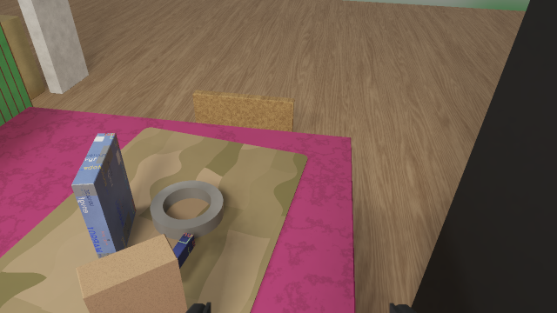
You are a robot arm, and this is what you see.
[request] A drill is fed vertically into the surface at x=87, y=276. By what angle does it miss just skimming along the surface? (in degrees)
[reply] about 90 deg
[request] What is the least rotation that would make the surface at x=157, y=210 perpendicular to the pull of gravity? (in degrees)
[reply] about 0 deg
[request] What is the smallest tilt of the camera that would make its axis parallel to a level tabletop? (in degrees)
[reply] about 35 deg
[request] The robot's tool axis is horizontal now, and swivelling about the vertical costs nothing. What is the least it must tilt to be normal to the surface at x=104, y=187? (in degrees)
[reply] about 0 deg
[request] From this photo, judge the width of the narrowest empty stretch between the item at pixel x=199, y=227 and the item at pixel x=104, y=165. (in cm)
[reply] about 2.9 cm
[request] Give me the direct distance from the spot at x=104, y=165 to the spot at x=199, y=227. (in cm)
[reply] about 16.5 cm
